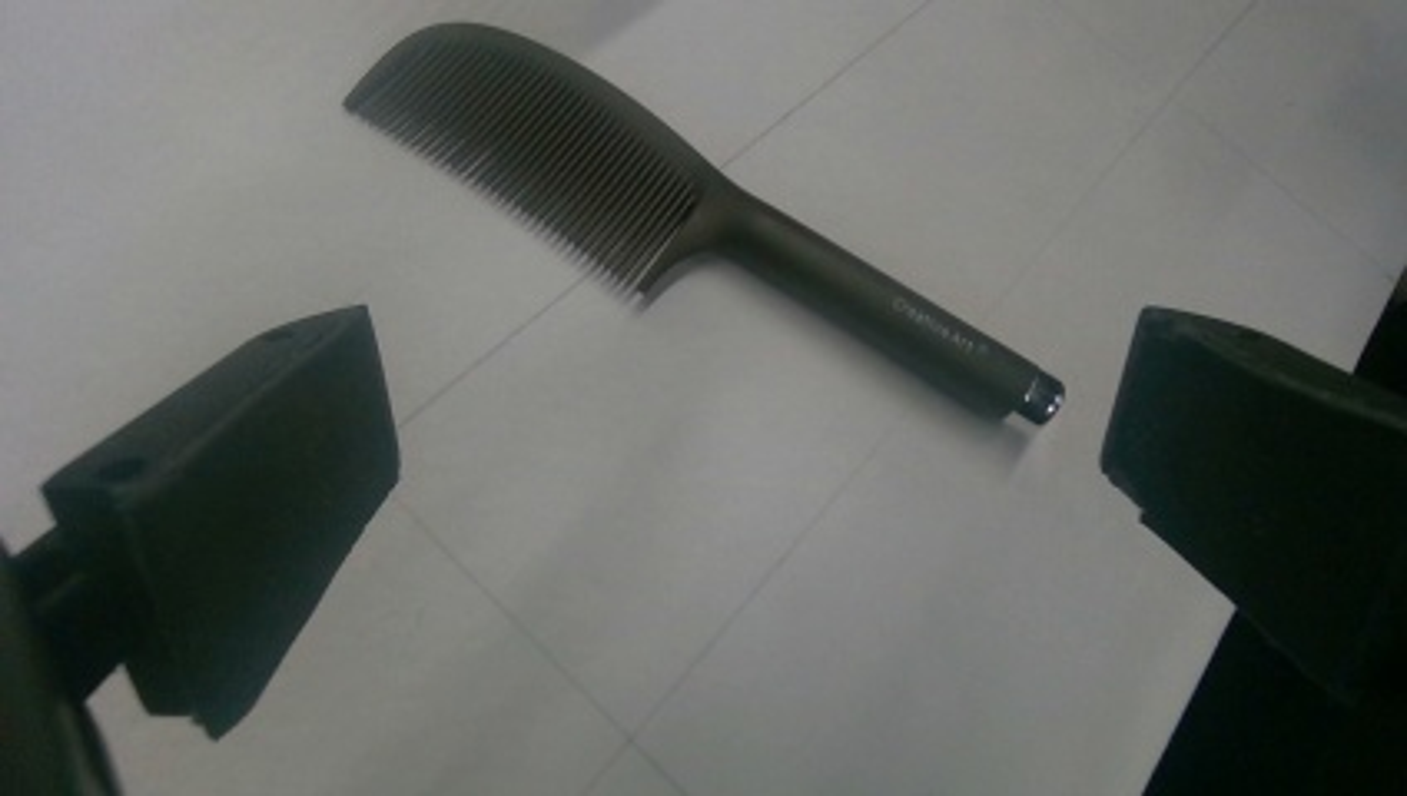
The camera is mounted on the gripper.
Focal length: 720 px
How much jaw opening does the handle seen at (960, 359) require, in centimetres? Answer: about 2 cm
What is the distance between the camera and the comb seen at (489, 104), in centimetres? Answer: about 21 cm
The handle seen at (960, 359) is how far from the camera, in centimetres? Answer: about 20 cm
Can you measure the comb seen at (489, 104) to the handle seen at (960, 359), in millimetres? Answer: about 155 mm
